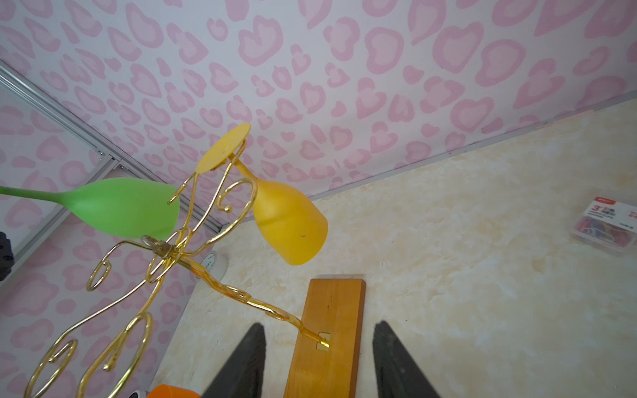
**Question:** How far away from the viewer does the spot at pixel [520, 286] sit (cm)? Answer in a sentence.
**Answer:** Measured from the camera, the spot at pixel [520, 286] is 32.5 cm away.

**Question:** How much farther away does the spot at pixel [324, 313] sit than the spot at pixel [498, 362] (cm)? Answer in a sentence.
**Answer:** The difference in camera distance, the spot at pixel [324, 313] minus the spot at pixel [498, 362], is 14.5 cm.

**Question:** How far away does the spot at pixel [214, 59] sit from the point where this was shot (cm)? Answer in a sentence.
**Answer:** The depth at the spot at pixel [214, 59] is 49.1 cm.

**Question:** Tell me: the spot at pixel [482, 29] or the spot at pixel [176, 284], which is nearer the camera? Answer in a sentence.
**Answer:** Of the spot at pixel [482, 29] and the spot at pixel [176, 284], the one in front from the camera's view is the spot at pixel [482, 29].

